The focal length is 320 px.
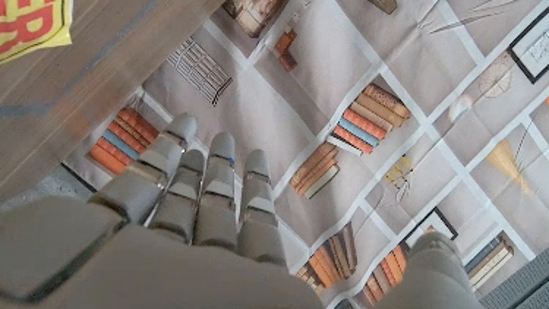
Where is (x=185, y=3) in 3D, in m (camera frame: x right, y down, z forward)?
(-0.120, -0.186, 0.440)

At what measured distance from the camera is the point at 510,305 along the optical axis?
133.8 centimetres

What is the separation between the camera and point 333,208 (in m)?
0.710

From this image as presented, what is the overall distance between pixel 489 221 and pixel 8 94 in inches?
34.85

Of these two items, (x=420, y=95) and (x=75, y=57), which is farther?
(x=420, y=95)

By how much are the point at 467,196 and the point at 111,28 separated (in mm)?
748

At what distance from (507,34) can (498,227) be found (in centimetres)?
38.9

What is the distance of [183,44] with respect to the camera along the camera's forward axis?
0.622 metres

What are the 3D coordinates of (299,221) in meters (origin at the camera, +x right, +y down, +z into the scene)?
(0.055, 0.141, 0.727)

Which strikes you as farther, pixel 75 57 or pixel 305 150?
pixel 305 150

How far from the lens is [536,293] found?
1322 mm

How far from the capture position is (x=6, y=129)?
320 mm

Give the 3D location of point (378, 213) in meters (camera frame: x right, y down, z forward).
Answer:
(0.231, 0.122, 0.728)

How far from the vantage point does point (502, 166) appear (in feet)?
2.377

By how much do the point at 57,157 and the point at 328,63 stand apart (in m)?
0.524

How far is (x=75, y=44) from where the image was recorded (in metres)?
0.294

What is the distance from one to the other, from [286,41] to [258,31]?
56mm

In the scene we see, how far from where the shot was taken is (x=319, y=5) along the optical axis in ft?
2.037

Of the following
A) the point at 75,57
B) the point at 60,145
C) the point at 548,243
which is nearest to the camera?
the point at 75,57

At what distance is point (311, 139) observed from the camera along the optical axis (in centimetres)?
67.3

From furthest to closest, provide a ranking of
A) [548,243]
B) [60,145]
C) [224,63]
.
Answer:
[548,243]
[224,63]
[60,145]

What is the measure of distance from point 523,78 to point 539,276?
1060mm

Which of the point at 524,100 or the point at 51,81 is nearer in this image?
the point at 51,81
